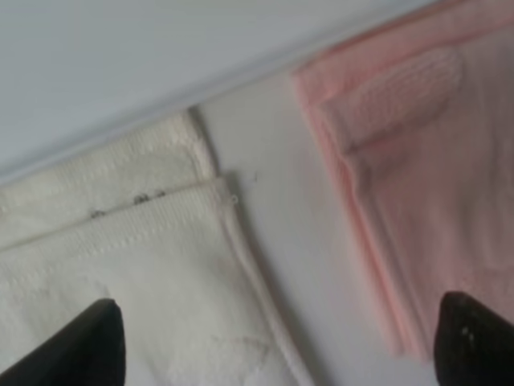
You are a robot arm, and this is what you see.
For a straight-on approach to the pink towel located at (426,202), shift the end effector 2.3 inches right and 0.1 inches up.
The lateral correction needed for the cream towel located at (145,274) is to the left.
Moving straight along its axis, the tool tip reaches the level of the pink towel located at (426,202) after 2.5 inches.
Moving straight along its axis, the tool tip reaches the level of the cream towel located at (145,274) after 2.0 inches.
